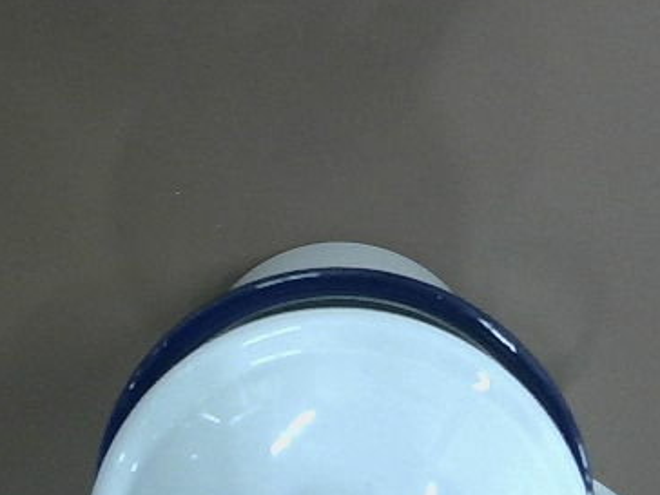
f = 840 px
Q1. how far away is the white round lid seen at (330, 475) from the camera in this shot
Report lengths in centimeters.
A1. Estimated at 16.8 centimeters.

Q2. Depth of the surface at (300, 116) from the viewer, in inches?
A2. Looks like 11.1 inches.

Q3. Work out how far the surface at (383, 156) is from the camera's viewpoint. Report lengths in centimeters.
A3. Roughly 28.3 centimeters from the viewpoint.

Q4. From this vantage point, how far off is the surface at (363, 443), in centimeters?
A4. Roughly 17.0 centimeters from the viewpoint.

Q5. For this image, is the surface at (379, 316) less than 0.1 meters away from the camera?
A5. No.

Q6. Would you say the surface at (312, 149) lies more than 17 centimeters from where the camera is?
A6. Yes.

